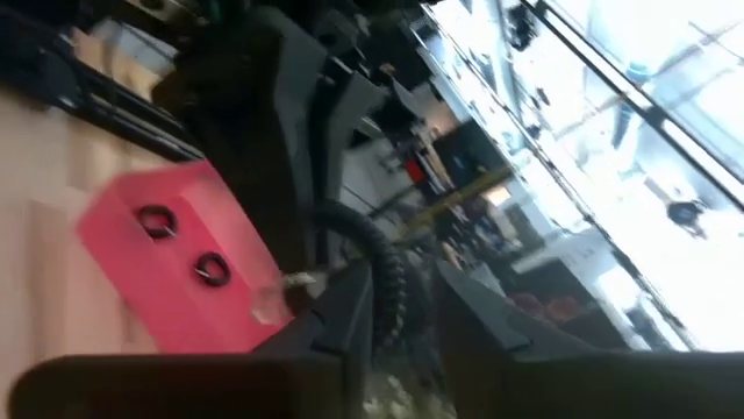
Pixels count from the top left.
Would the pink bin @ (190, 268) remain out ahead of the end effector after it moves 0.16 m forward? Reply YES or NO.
YES
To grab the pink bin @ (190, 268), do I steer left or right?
Left
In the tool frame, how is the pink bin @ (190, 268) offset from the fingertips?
0.221 m to the left, 0.160 m down, 0.292 m forward
